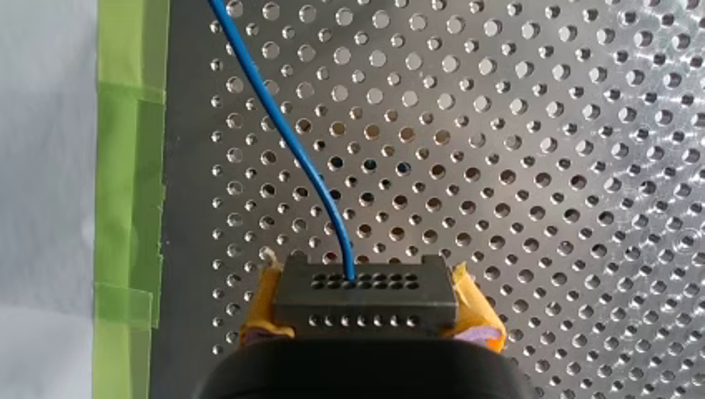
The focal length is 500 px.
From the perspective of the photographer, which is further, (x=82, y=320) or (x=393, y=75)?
(x=82, y=320)

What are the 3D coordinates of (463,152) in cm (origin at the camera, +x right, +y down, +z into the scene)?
(6.3, -3.6, 28.9)

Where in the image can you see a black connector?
(366, 288)

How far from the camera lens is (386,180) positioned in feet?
0.99

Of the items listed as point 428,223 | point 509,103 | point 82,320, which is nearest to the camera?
point 509,103

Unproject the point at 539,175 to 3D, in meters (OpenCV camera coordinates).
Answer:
(0.108, -0.022, 0.293)

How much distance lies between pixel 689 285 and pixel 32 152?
408 mm

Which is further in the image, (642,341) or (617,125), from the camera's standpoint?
(642,341)

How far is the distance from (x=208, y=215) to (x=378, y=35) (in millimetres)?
145

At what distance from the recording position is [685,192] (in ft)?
0.96

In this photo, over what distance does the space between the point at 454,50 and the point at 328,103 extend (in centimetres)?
7.5

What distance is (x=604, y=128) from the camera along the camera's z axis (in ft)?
0.94

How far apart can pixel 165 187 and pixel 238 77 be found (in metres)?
0.08

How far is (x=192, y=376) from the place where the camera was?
1.108 ft

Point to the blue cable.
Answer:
(283, 125)

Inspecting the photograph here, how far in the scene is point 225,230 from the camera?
30.8 centimetres

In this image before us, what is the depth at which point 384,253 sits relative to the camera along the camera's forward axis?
0.31 metres

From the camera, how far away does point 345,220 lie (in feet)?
0.99

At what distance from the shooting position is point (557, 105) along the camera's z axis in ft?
0.93
